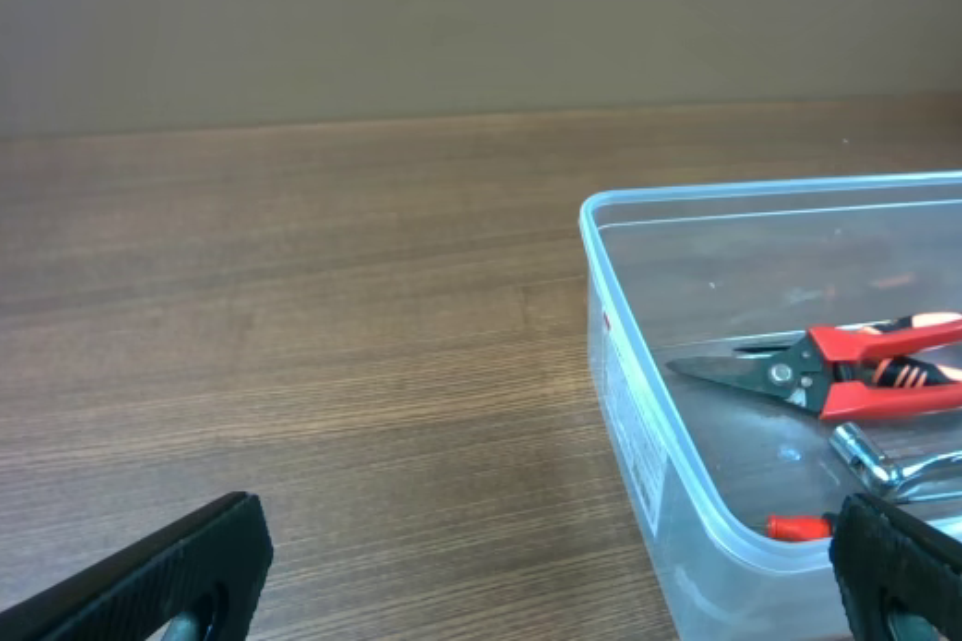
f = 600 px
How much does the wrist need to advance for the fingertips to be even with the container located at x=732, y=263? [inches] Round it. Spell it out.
Nine inches.
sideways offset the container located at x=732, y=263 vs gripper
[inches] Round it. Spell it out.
Right by four inches.
